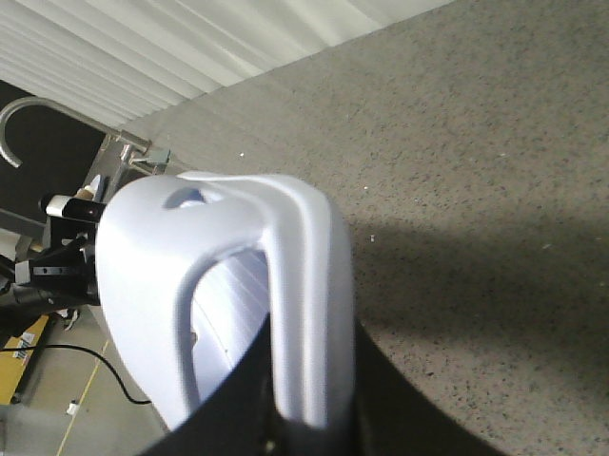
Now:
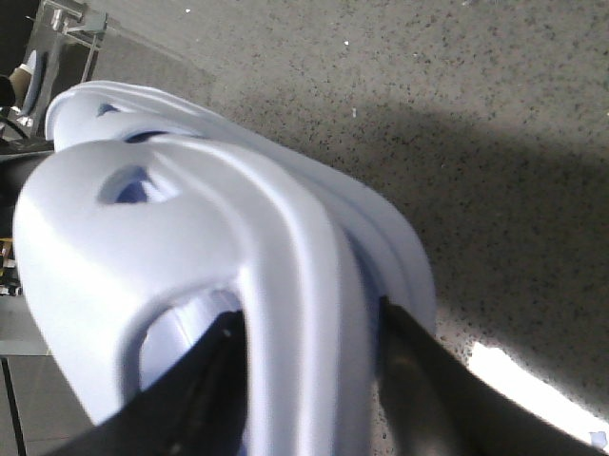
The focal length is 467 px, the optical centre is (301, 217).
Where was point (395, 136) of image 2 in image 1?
[403, 256]
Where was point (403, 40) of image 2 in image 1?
[407, 189]
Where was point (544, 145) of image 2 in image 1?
[504, 267]
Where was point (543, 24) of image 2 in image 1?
[500, 185]
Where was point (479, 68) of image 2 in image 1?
[459, 212]
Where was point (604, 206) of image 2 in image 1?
[543, 309]
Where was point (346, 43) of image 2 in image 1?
[366, 188]
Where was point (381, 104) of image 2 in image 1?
[392, 232]
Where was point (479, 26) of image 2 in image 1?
[459, 183]
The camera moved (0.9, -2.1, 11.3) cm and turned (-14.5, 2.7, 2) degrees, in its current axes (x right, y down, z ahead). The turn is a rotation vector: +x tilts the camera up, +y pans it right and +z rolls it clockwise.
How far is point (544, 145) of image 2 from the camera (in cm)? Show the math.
In image 1: (504, 267)
Lens distortion: small
With the camera's turn undone = (504, 267) rotated by (14.5, -2.7, -2) degrees = (479, 142)
Disparity in x = 479 − 544 = -65 px
Pixels from centre = 479 − 301 = 178 px
Depth = (focal length × move right − pixels from centre × move ahead) ÷ disparity = (467 × 0.9 − 178 × 11.3) ÷ (-65) = (420.3 − 2011.4) ÷ (-65) = -1591.1 ÷ (-65) = 24.5 cm
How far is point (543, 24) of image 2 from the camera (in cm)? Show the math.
In image 1: (500, 185)
Lens distortion: small
With the camera's turn undone = (500, 185) rotated by (14.5, -2.7, -2) degrees = (481, 56)
Disparity in x = 481 − 543 = -62 px
Pixels from centre = 481 − 301 = 180 px
Depth = (focal length × move right − pixels from centre × move ahead) ÷ disparity = (467 × 0.9 − 180 × 11.3) ÷ (-62) = (420.3 − 2034) ÷ (-62) = -1613.7 ÷ (-62) = 26.0 cm
